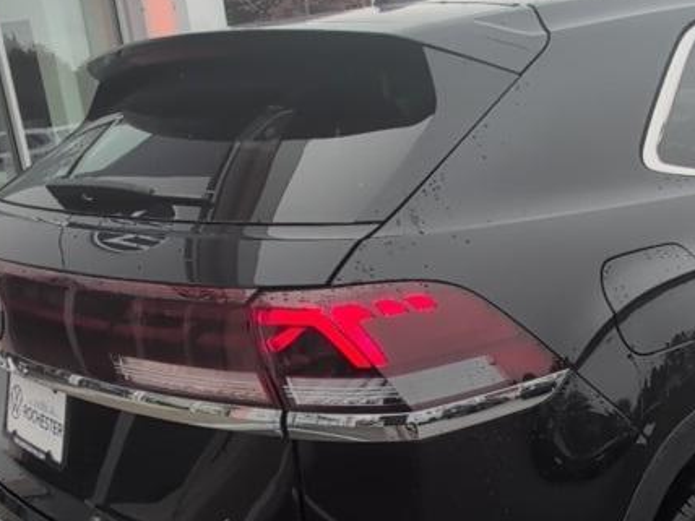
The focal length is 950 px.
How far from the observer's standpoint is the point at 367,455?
1.42m

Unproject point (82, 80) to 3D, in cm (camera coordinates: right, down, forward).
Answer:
(-200, -135, 804)

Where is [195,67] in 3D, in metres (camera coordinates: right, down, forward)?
(-0.30, -0.38, 2.07)

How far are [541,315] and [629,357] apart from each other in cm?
21

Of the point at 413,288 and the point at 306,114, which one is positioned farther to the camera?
the point at 306,114

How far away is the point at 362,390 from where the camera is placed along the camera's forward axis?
1430 millimetres

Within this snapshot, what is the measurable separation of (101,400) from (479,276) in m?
0.72

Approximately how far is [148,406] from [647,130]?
109cm

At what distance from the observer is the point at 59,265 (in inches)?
72.0

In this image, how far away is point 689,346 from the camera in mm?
1725

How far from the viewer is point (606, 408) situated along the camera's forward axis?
1579 mm

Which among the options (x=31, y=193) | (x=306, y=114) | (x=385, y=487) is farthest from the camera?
(x=31, y=193)

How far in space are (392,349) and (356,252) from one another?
0.16 m

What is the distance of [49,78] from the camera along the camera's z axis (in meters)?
7.86

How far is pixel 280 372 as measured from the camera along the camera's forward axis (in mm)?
1465

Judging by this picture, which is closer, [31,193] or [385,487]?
[385,487]

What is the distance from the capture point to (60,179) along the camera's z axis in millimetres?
2215

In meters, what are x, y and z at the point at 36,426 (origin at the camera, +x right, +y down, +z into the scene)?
(-0.61, 0.34, 2.01)

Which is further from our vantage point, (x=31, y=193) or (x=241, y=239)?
(x=31, y=193)

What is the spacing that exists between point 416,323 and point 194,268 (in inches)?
14.6

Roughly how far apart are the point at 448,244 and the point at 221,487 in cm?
55

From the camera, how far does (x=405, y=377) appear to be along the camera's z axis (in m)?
1.43

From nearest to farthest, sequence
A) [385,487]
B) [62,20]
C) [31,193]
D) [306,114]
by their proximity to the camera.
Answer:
[385,487] < [306,114] < [31,193] < [62,20]
